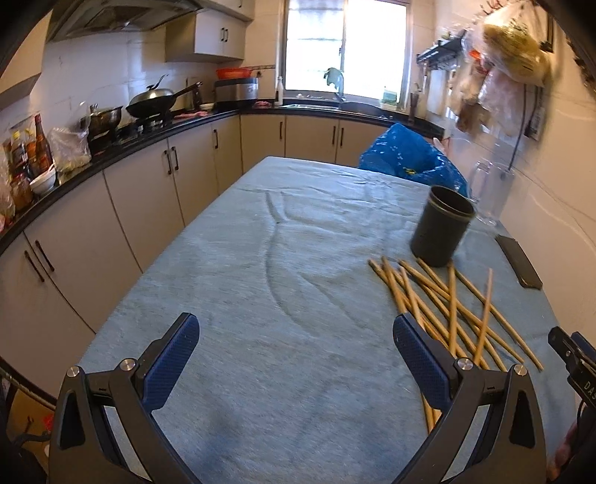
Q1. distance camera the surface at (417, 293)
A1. 26.5 cm.

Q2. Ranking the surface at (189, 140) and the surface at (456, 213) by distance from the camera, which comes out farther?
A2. The surface at (189, 140).

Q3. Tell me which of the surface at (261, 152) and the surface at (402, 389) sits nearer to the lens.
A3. The surface at (402, 389).

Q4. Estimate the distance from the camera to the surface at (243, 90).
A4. 131.6 cm.

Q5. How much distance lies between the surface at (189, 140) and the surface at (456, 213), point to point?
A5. 123.9 cm.

